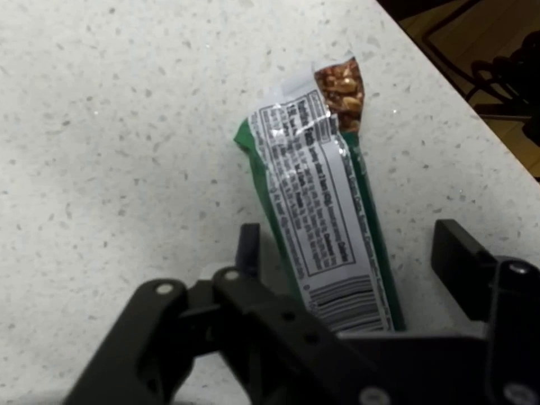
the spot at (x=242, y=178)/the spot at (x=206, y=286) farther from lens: The spot at (x=242, y=178).
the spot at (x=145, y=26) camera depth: 0.15 m.
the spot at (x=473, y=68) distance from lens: 0.42 m.
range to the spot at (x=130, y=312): 0.10 m.
